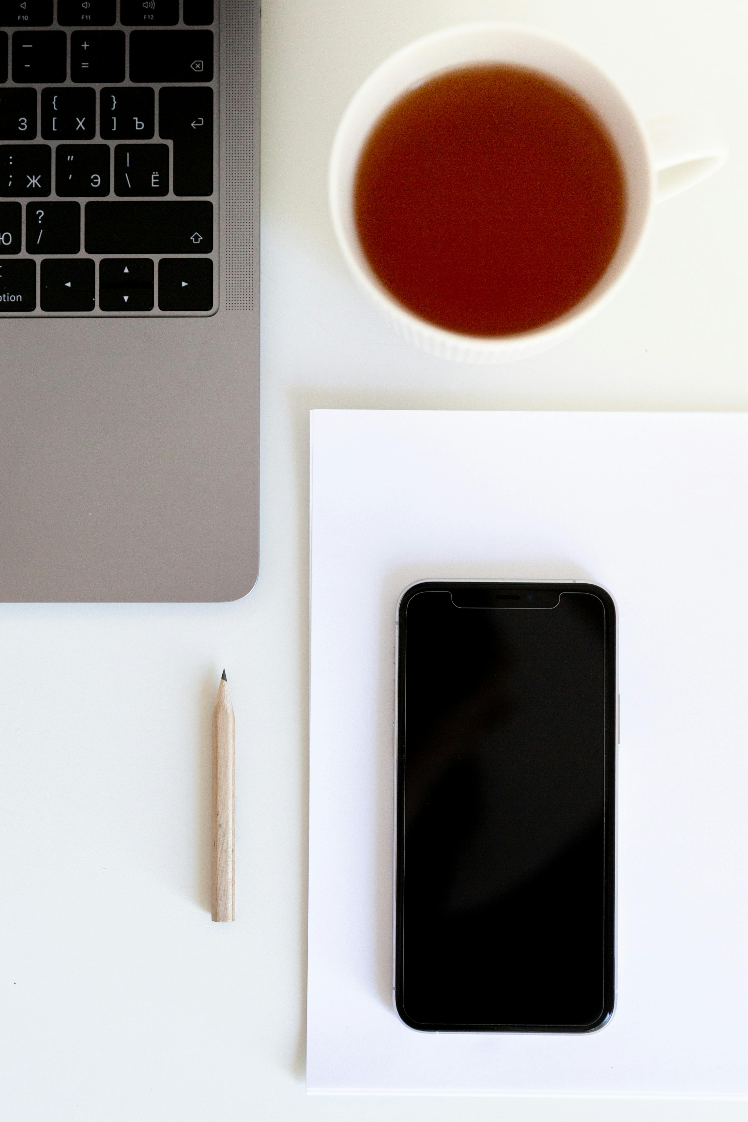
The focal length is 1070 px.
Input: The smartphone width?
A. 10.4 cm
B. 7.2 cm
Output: B.
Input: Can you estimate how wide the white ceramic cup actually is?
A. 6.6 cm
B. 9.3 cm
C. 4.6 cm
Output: B.
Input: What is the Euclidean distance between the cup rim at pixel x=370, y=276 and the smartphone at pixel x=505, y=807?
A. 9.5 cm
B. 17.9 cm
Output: B.
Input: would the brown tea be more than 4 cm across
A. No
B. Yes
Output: B.
